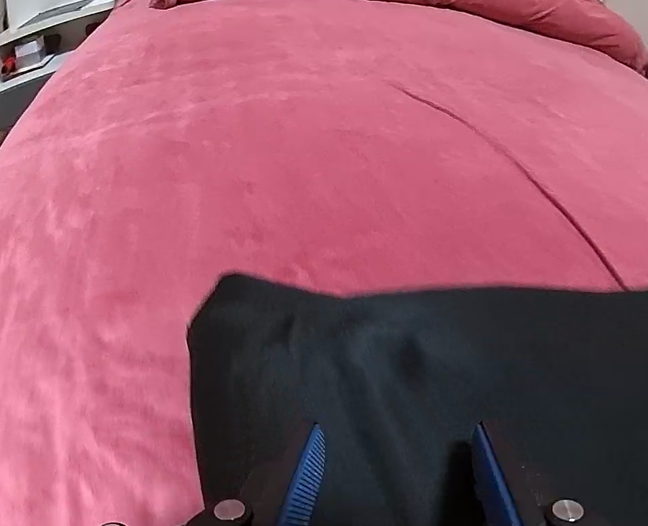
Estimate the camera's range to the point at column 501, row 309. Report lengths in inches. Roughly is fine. It's 8 inches away.
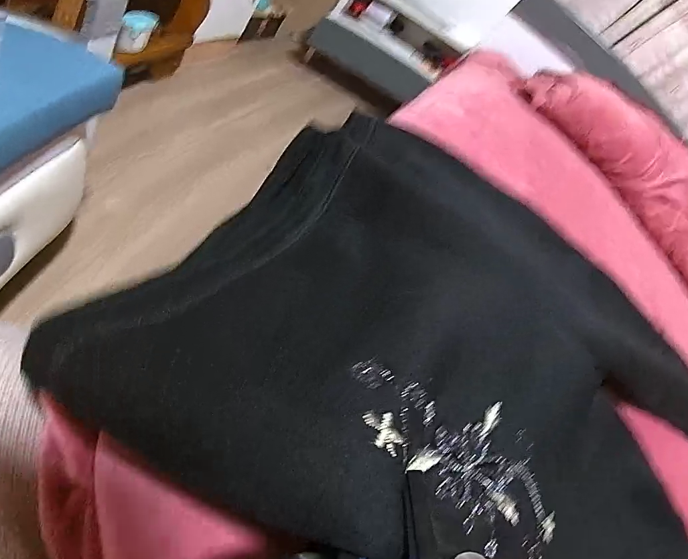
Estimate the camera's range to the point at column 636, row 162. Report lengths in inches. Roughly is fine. It's 37 inches away.
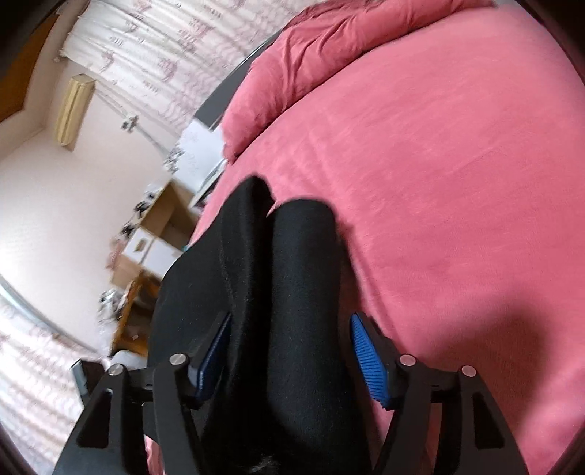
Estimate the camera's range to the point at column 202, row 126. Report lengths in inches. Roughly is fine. It's 56 inches away.
